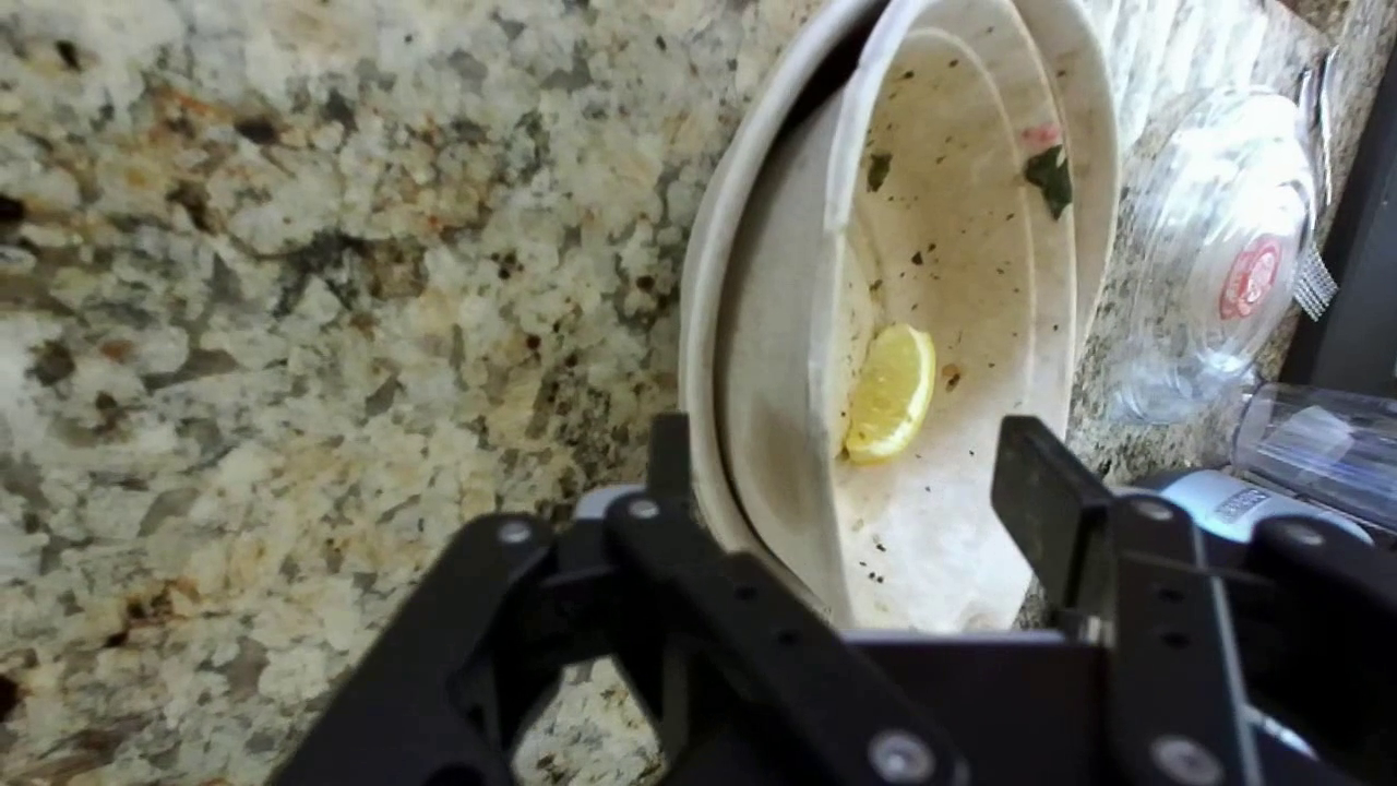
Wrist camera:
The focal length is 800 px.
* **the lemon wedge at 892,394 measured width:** 2.9 cm
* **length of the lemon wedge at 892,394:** 5.6 cm
